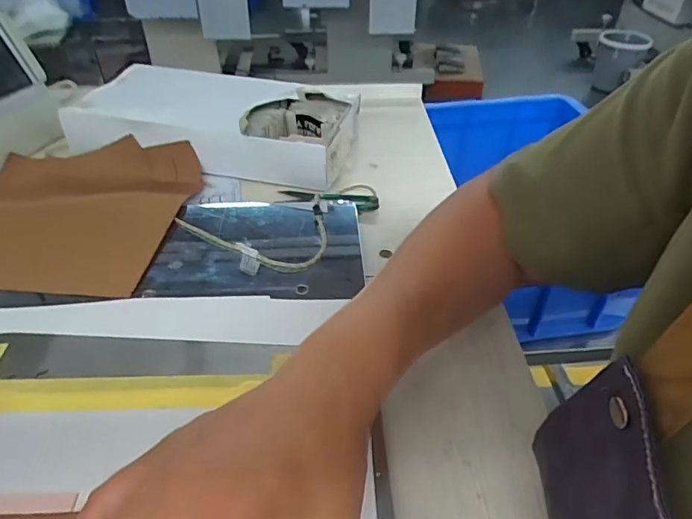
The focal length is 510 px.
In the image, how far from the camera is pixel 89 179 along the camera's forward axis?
1.728 feet

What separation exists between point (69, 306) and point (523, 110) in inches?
28.89

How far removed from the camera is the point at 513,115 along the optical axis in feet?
2.75

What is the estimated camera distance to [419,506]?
295 millimetres

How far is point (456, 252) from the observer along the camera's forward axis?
333 mm

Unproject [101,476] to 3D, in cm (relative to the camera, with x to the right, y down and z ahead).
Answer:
(-13.8, 12.3, 28.7)

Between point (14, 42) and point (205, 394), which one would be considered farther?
point (14, 42)

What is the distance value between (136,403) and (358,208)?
273 millimetres

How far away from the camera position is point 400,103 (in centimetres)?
70.7

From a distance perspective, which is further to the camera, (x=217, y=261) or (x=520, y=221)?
(x=217, y=261)

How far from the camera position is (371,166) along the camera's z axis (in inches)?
22.58

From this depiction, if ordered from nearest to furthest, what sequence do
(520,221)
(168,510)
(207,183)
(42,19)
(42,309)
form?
(168,510) → (520,221) → (42,309) → (207,183) → (42,19)

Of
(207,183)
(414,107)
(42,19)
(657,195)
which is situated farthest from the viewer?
(42,19)

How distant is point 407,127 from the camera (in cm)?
66.2

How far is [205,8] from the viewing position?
7.687ft

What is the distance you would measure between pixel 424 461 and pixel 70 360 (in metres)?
0.25

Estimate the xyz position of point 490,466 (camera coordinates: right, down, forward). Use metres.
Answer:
(0.089, 0.128, 0.314)

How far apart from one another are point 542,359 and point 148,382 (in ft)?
1.82

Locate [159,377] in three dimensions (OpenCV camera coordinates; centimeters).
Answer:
(-12.3, 7.8, 33.6)

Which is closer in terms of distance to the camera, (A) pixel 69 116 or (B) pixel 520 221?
(B) pixel 520 221

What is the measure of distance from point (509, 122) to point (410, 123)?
25.4cm

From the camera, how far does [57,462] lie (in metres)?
0.29

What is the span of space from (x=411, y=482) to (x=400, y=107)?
1.731ft
